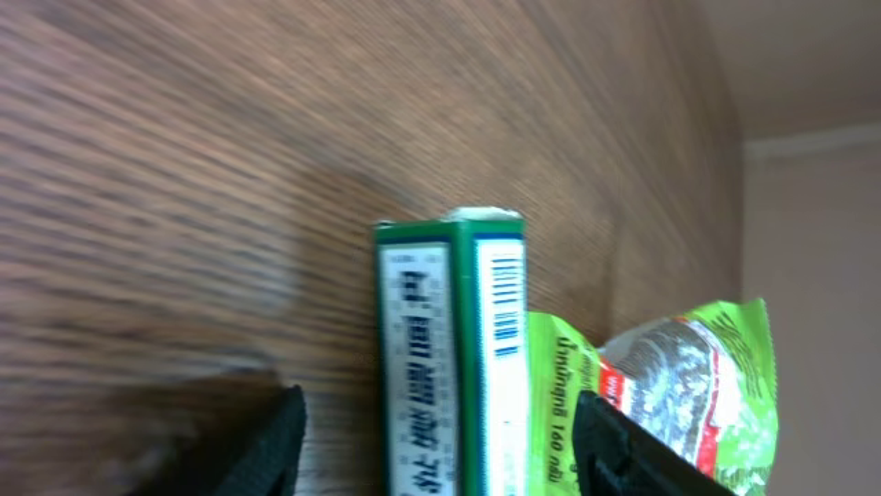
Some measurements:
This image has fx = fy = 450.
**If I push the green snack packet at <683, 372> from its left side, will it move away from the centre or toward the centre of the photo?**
away from the centre

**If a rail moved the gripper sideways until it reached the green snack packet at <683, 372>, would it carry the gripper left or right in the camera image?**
right

